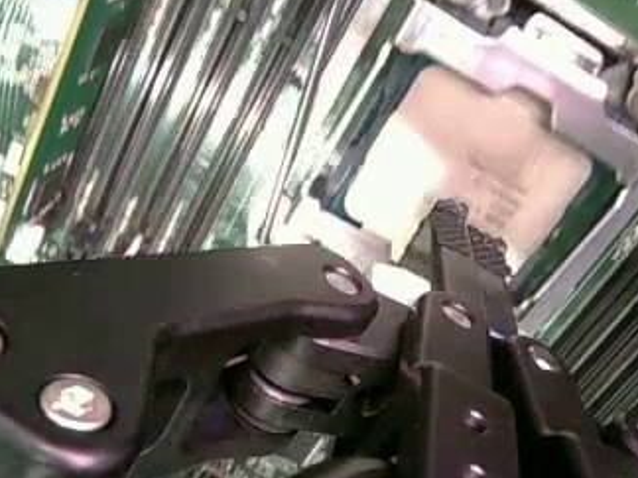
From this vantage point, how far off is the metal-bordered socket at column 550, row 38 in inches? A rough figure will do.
approx. 6in
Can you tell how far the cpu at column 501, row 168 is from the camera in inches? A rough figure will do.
approx. 7in
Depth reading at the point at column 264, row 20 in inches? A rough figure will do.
approx. 6in
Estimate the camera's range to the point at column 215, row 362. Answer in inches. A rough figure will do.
approx. 4in
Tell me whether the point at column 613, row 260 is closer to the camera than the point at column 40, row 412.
nope
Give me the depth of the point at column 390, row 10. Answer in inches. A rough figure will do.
approx. 6in
